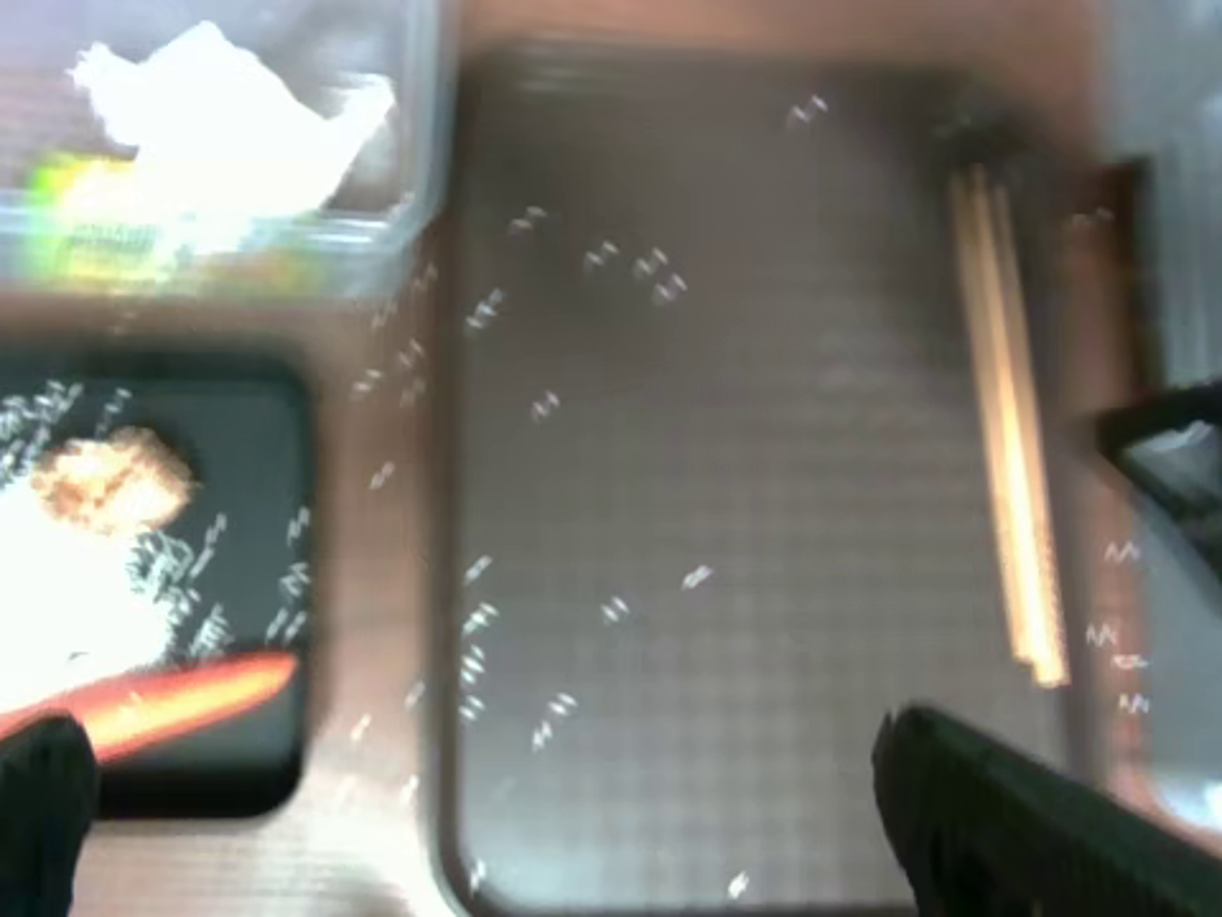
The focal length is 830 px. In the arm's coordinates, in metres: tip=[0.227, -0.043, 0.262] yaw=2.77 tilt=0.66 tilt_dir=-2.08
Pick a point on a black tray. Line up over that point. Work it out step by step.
Black tray: pixel (222, 403)
Going straight down, the gripper lands at: (419, 656)
Gap right in the picture ≈ -0.090 m
Gap up in the picture ≈ 0.109 m
Picture right, in the arm's axes = (cos(yaw), sin(yaw)) = (cos(2.77), sin(2.77)) = (-0.932, 0.363)
Picture up, in the arm's axes = (-sin(yaw), cos(yaw)) = (-0.363, -0.932)
Move = gap right * picture right + gap up * picture up = -0.090 * (-0.932, 0.363) + 0.109 * (-0.363, -0.932) = (0.044, -0.134) m
Target = tip + move = (0.227, -0.043) + (0.044, -0.134) = (0.271, -0.177) m
Distance to move = sqrt(0.044^2 + (-0.134)^2) = 0.141 m
Already lined up (within 0.02 m)? 0.141 >= 0.02, so no
